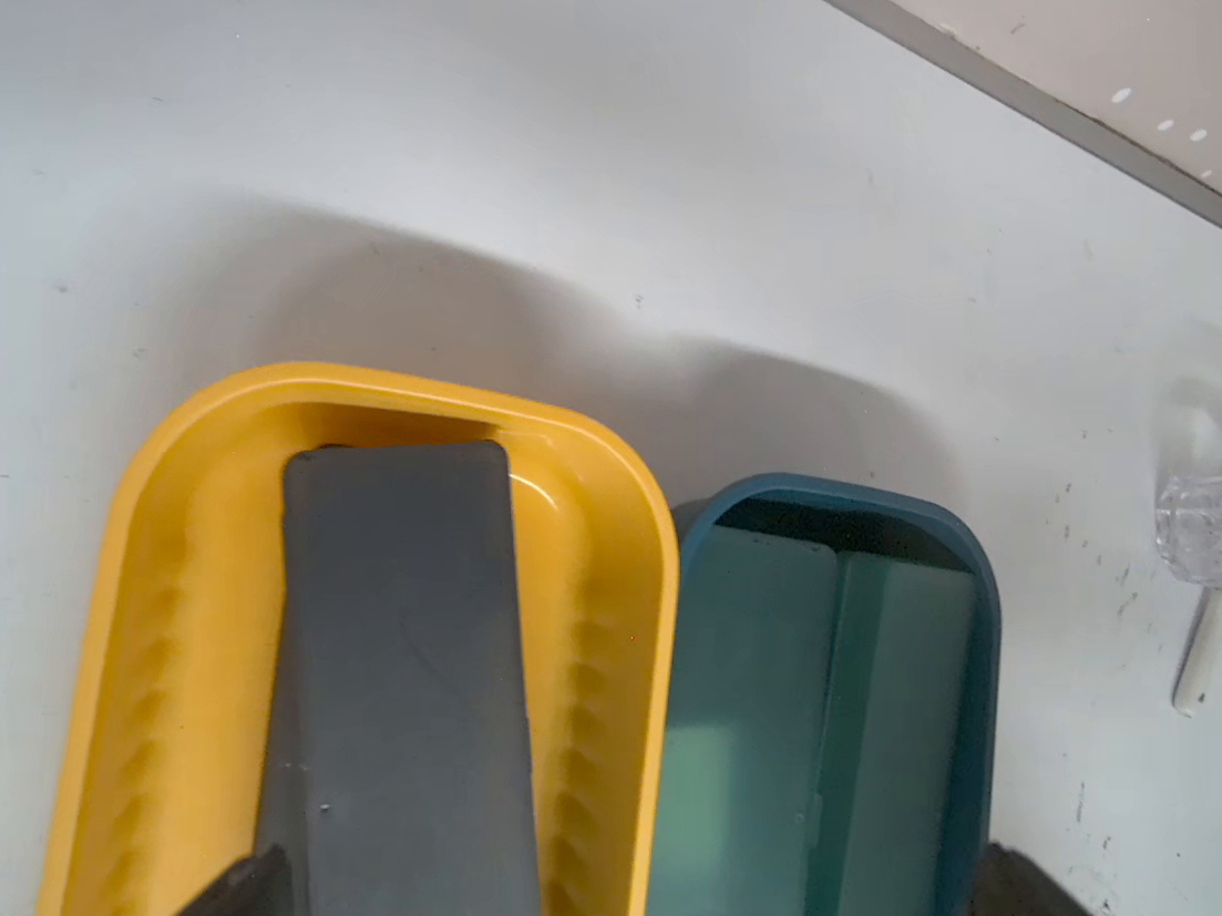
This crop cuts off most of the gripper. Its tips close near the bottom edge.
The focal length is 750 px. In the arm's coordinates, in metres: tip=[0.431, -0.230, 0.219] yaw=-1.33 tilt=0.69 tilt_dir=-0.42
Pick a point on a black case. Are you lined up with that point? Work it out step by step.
Black case: at (410, 734)
Where the gripper would land, going straight down: (416, 672)
Error right in the image ≈ -0.001 m
Error up in the image ≈ -0.017 m
Image right, in the arm's axes = (cos(yaw), sin(yaw)) = (cos(-1.33), sin(-1.33)) = (0.238, -0.971)
Image up, in the arm's axes = (-sin(yaw), cos(yaw)) = (0.971, 0.238)
Move = error right * image right + error up * image up = -0.001 * (0.238, -0.971) + (-0.017) * (0.971, 0.238) = (-0.017, -0.003) m
Goal = tip + move = (0.431, -0.230) + (-0.017, -0.003) = (0.414, -0.233) m
Distance to move = sqrt((-0.017)^2 + (-0.003)^2) = 0.017 m
Lined up (within 0.02 m)? 0.017 < 0.02, so yes
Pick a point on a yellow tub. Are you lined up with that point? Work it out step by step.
Yellow tub: at (133, 619)
Where the gripper would land, going straight down: (416, 672)
Error right in the image ≈ -0.073 m
Error up in the image ≈ 0.018 m
Image right, in the arm's axes = (cos(yaw), sin(yaw)) = (cos(-1.33), sin(-1.33)) = (0.238, -0.971)
Image up, in the arm's axes = (-sin(yaw), cos(yaw)) = (0.971, 0.238)
Move = error right * image right + error up * image up = -0.073 * (0.238, -0.971) + 0.018 * (0.971, 0.238) = (0.000, 0.075) m
Goal = tip + move = (0.431, -0.230) + (0.000, 0.075) = (0.431, -0.155) m
Distance to move = sqrt(0.000^2 + 0.075^2) = 0.075 m
Lined up (within 0.02 m)? 0.075 >= 0.02, so no
